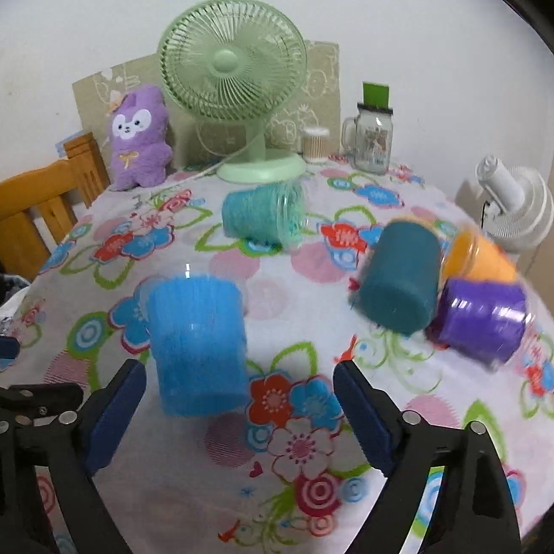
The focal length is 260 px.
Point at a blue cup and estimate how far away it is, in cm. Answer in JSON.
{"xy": [197, 347], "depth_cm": 13.2}
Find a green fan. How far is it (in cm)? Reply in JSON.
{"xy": [237, 92], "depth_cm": 28.3}
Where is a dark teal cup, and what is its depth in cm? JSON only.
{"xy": [397, 277], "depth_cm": 16.3}
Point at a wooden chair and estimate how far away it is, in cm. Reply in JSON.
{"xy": [25, 215], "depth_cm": 55.1}
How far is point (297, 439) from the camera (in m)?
0.142
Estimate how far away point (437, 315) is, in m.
0.164
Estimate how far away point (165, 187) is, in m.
0.462
